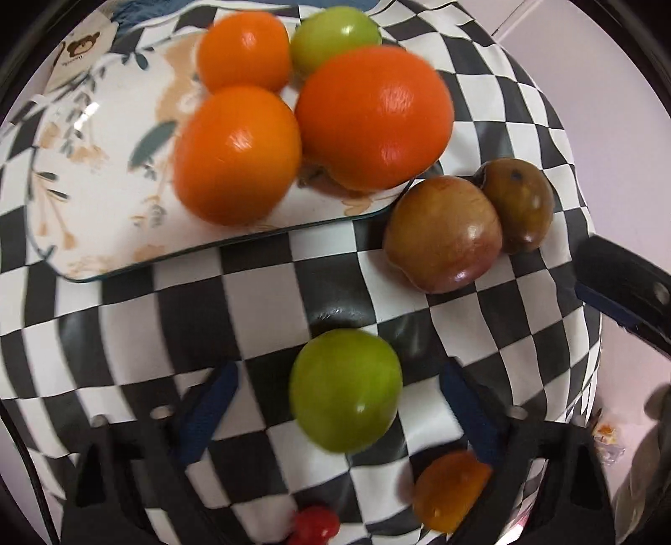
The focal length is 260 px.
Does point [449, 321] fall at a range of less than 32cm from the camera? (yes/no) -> Yes
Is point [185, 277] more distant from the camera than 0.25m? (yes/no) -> No
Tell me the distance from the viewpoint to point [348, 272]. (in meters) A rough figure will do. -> Approximately 0.14m
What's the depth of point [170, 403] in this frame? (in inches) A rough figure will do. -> Approximately 4in
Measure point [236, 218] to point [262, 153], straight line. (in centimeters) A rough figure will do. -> Approximately 3cm
